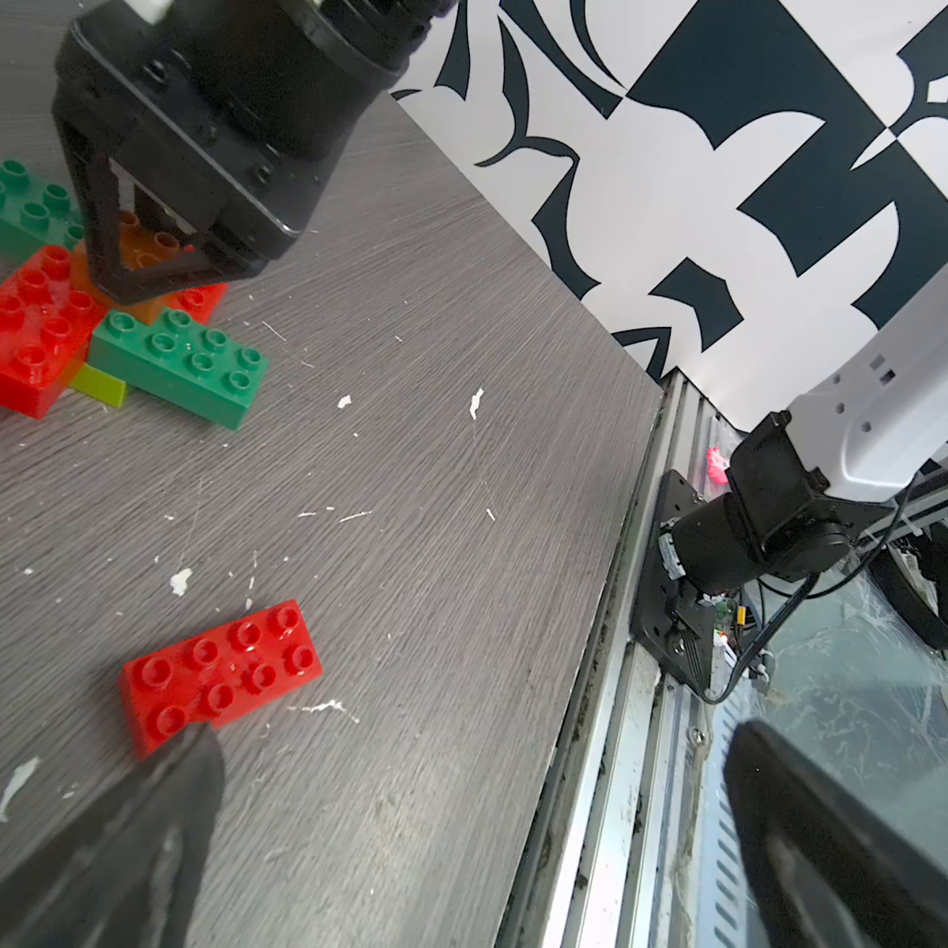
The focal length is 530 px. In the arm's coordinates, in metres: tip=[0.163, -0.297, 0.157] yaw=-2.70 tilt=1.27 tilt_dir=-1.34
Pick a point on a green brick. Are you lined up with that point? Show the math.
Green brick: at (178, 360)
Going straight down, the gripper lands at: (231, 859)
Error right in the image ≈ -0.080 m
Error up in the image ≈ 0.158 m
Image right, in the arm's axes = (cos(yaw), sin(yaw)) = (cos(-2.70), sin(-2.70)) = (-0.904, -0.427)
Image up, in the arm's axes = (-sin(yaw), cos(yaw)) = (0.427, -0.904)
Move = error right × image right + error up × image up = -0.080 × (-0.904, -0.427) + 0.158 × (0.427, -0.904) = (0.140, -0.109) m
Goal = tip + move = (0.163, -0.297) + (0.140, -0.109) = (0.303, -0.406) m
Length of the move = √(0.140² + (-0.109)²) = 0.177 m
Lined up (within 0.02 m)? 0.177 ≥ 0.02, so no
